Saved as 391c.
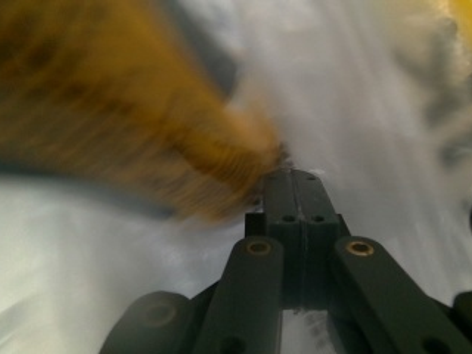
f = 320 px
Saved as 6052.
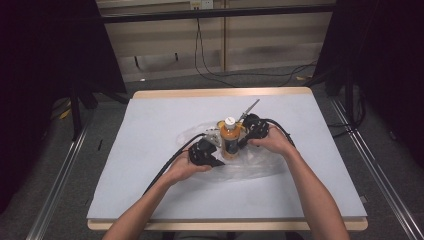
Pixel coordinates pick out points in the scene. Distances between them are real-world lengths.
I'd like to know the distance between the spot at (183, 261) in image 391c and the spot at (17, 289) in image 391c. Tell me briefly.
68 mm

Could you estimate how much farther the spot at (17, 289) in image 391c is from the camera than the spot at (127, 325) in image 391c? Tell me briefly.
84 mm behind.

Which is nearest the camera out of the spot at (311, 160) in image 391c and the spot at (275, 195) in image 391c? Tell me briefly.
The spot at (275, 195) in image 391c, I think.

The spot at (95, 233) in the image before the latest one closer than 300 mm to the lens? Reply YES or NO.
YES.

